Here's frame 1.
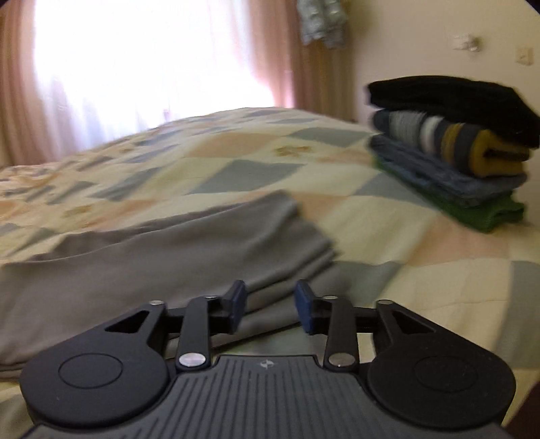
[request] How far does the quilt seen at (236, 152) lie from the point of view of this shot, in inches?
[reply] 19.2 inches
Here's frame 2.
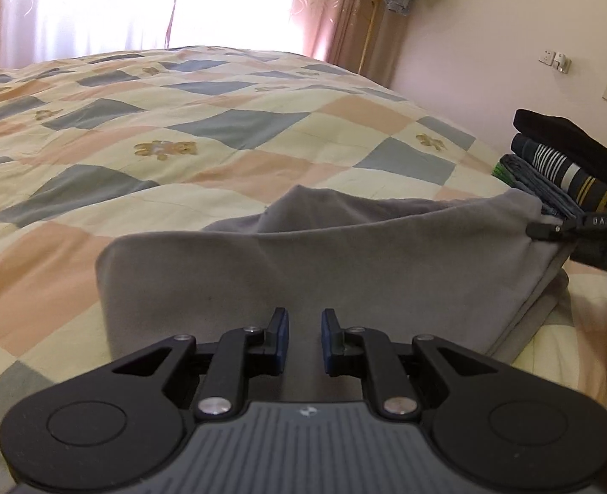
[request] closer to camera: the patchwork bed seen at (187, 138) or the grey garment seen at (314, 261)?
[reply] the grey garment
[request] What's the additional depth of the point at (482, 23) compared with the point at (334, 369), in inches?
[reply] 44.5 inches
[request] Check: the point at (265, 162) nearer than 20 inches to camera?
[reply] yep
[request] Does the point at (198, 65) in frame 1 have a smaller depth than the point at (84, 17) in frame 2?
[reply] nope
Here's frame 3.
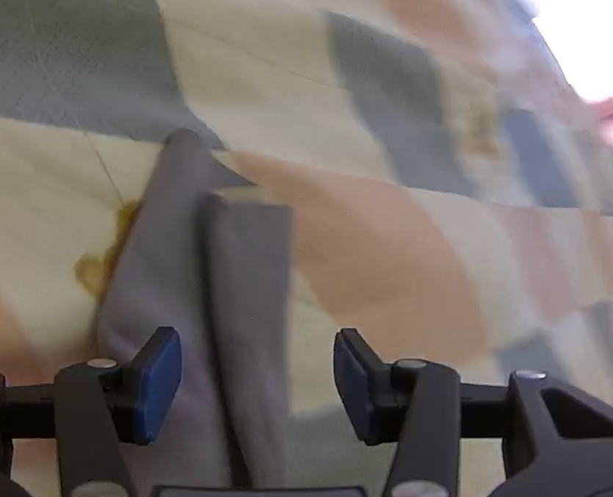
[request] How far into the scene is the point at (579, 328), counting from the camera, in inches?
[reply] 19.6 inches
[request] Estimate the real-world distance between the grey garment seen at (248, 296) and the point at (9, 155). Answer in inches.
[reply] 3.6 inches
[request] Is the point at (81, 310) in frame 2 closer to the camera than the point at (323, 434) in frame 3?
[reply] yep
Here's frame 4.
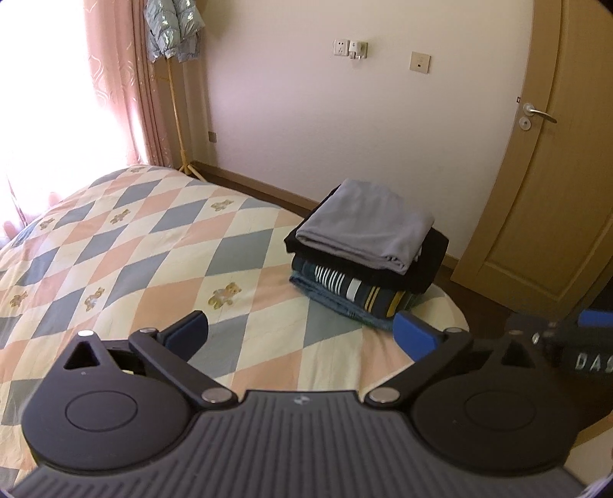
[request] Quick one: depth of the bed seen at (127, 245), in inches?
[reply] 27.6 inches
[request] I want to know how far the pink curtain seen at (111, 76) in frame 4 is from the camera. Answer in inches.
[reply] 48.2 inches
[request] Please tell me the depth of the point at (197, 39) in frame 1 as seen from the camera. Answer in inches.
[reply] 54.6 inches
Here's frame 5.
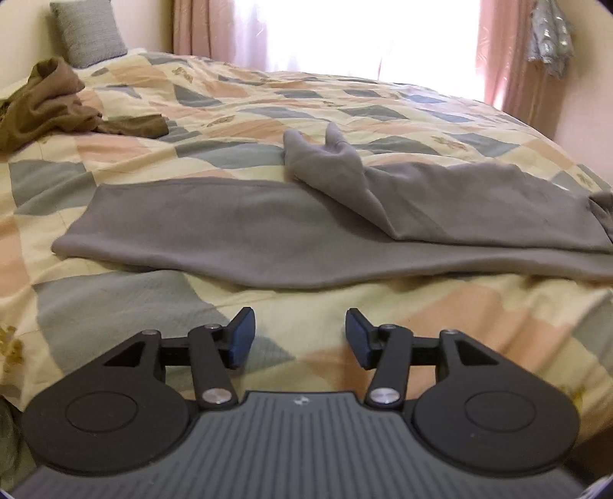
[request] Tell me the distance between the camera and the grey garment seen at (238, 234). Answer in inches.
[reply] 8.8 inches
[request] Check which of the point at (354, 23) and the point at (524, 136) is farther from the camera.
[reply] the point at (354, 23)
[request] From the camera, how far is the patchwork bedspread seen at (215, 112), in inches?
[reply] 22.9 inches
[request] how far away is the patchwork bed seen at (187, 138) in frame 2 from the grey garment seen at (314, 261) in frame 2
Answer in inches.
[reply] 11.8 inches
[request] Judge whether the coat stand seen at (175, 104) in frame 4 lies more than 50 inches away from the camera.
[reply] yep
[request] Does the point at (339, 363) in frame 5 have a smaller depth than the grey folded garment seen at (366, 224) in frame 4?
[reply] yep
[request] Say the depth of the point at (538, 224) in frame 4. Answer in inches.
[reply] 38.6 inches
